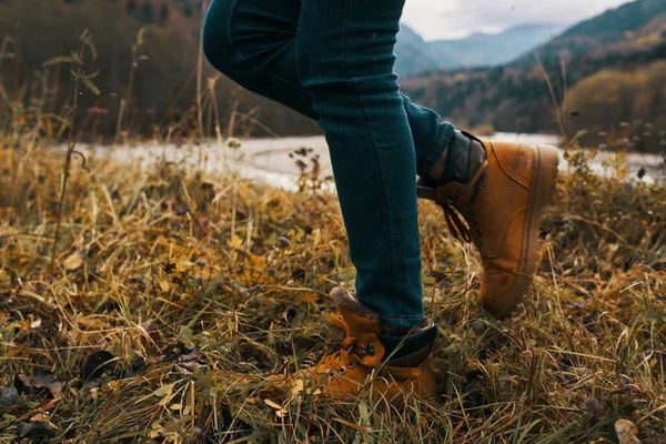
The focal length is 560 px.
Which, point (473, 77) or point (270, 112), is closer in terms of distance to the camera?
point (270, 112)

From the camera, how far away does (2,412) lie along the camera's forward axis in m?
1.11

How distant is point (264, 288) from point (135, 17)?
6513 millimetres

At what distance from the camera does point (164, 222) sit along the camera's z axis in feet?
7.04

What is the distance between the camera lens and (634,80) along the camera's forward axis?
4.05m

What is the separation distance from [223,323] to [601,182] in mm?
1503

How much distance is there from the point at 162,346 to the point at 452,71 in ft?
32.9

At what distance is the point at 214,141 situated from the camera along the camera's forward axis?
9.40 feet

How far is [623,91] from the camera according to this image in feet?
12.7

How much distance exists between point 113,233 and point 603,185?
181 centimetres

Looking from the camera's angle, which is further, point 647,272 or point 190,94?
point 190,94

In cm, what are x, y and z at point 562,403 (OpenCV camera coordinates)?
(41, 33, 100)

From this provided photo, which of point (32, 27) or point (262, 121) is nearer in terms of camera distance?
point (262, 121)

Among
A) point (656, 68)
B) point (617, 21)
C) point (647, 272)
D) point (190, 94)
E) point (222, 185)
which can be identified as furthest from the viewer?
point (617, 21)

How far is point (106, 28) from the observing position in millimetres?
7082

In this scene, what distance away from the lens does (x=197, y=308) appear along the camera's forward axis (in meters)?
1.48

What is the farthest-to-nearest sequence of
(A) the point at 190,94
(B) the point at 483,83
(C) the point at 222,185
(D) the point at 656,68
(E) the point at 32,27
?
(B) the point at 483,83 → (E) the point at 32,27 → (A) the point at 190,94 → (D) the point at 656,68 → (C) the point at 222,185

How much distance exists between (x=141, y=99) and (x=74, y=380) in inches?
203

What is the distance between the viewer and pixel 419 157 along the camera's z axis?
1181mm

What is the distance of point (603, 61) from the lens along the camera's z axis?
5715mm

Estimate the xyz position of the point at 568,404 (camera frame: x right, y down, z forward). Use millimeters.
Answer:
(424, 328, 1003)

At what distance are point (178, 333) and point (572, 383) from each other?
889mm

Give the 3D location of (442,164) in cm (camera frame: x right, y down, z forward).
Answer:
(24, -12, 120)
